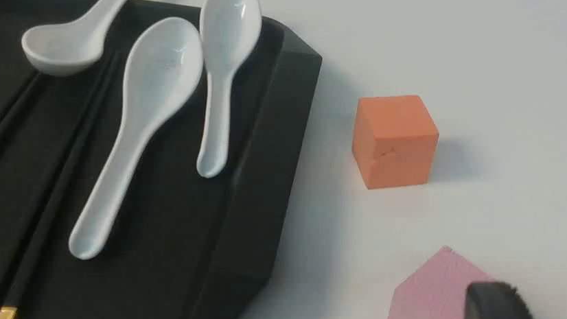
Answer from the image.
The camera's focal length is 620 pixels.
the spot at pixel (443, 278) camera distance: 23.7 centimetres
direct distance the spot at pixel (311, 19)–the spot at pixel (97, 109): 17.8 centimetres
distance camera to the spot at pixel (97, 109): 35.9 centimetres
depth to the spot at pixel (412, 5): 48.2 centimetres
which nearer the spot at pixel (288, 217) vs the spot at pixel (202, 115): the spot at pixel (288, 217)
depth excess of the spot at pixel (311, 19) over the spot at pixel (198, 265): 18.3 centimetres
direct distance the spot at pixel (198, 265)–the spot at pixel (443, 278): 10.7 centimetres
